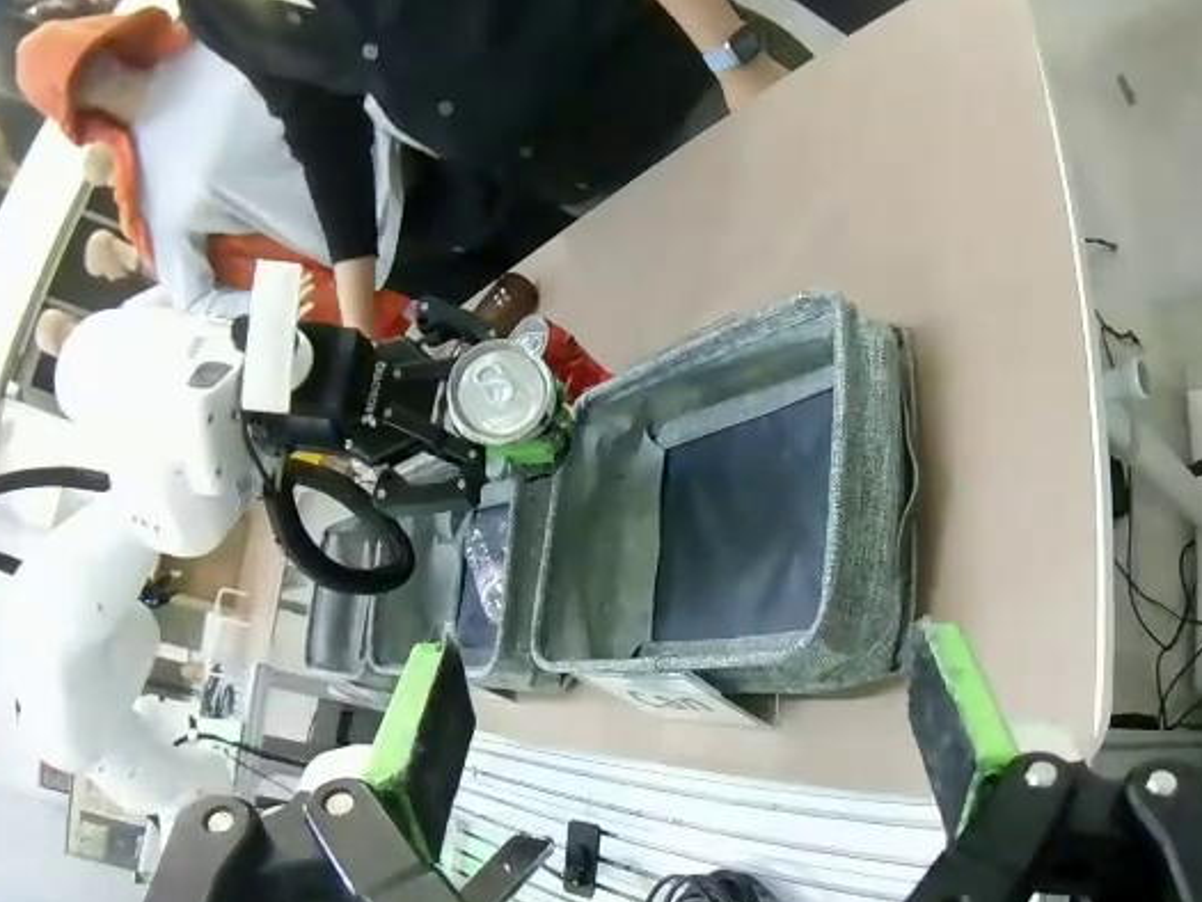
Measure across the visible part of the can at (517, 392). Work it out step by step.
Physical span ~ 6.4 cm
Edges: (447, 392), (557, 392)
Span in pixels = 557 - 447 = 110 px
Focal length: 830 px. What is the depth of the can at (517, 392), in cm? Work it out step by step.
Distance = focal length * physical span / span in pixels = 830 * 6.4 / 110 = 48.3 cm
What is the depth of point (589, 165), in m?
0.967
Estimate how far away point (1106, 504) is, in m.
0.380
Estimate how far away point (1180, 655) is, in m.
0.970
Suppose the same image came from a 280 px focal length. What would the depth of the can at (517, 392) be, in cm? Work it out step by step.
Distance = focal length * physical span / span in pixels = 280 * 6.4 / 110 = 16.3 cm
